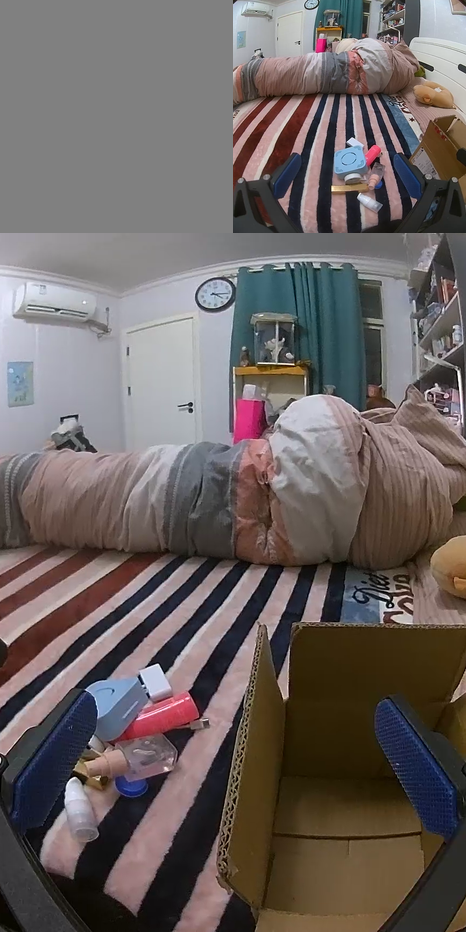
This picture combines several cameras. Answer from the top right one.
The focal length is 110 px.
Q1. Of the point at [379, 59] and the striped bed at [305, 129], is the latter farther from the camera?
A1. no

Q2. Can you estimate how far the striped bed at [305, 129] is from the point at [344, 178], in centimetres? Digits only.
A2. 23.7

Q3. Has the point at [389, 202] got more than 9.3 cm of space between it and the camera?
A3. yes

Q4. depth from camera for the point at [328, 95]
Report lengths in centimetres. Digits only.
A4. 62.7

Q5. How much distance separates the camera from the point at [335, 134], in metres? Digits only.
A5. 0.378

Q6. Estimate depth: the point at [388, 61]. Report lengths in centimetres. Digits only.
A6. 51.3

